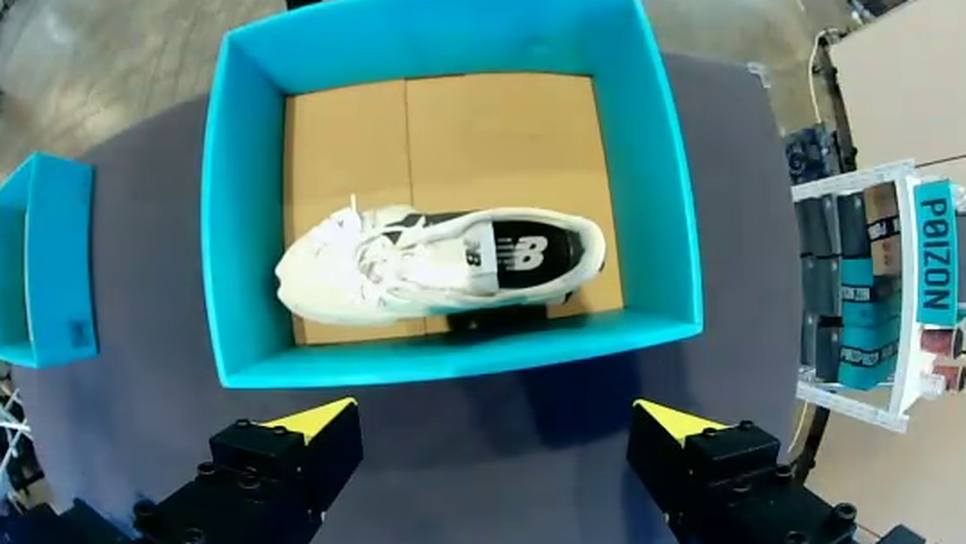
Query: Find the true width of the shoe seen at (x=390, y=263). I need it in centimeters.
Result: About 7.6 cm, judging by the image.
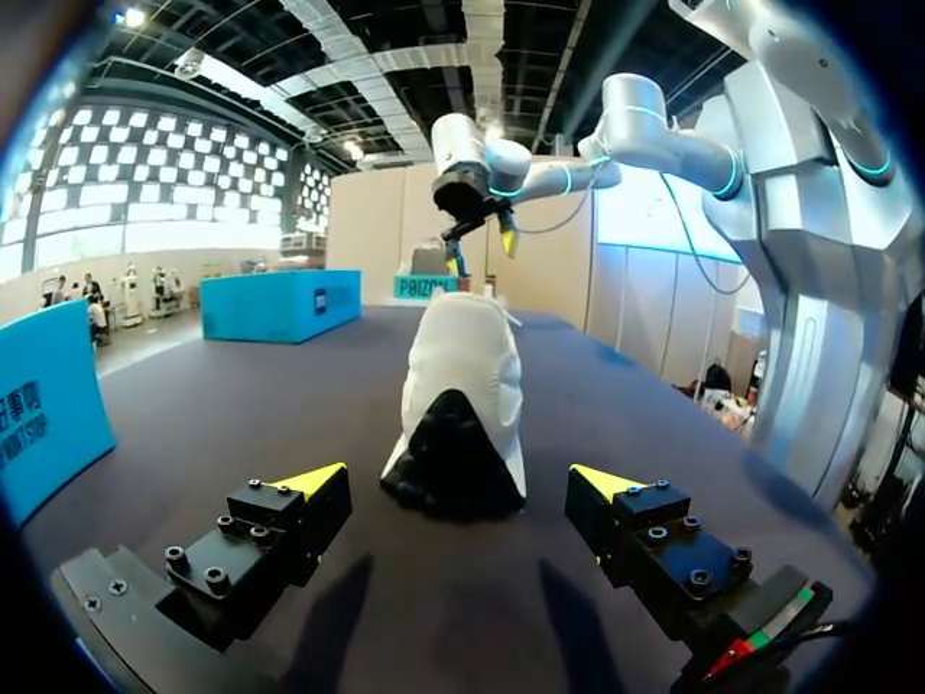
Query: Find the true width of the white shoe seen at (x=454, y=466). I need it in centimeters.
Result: About 6.4 cm, judging by the image.
